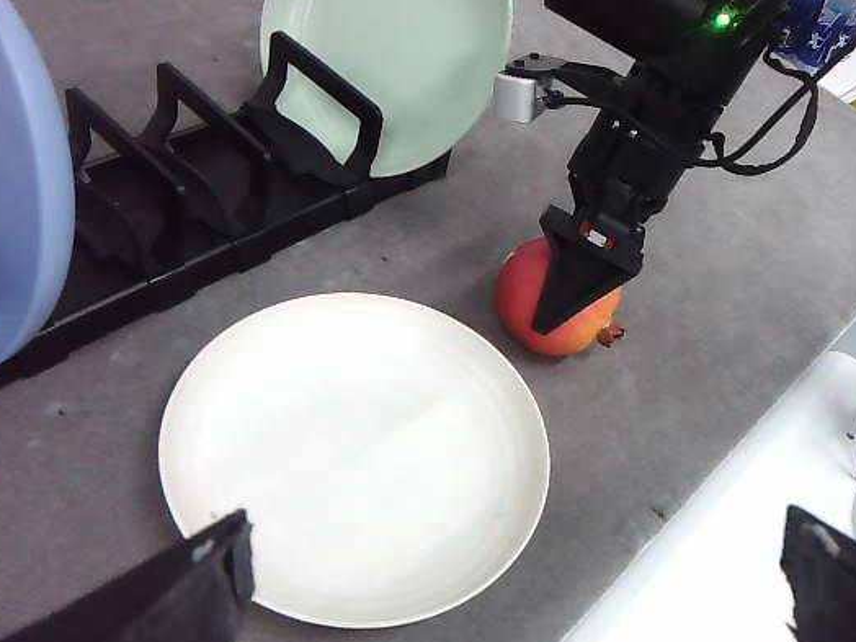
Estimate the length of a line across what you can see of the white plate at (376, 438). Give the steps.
Real span ~ 20.1 cm
Opposite edges: (223, 333), (491, 582)
Span in pixels = sqrt((491 - 223)**2 + (582 - 333)**2) = 366 px
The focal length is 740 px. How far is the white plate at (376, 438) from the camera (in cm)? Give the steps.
Depth = focal length * real span / span in pixels = 740 * 20.1 / 366 = 40.6 cm
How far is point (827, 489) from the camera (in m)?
0.497
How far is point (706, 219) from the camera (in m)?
0.656
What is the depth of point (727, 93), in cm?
38.0
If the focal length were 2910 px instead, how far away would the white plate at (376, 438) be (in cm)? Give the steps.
Depth = focal length * real span / span in pixels = 2910 * 20.1 / 366 = 159.8 cm
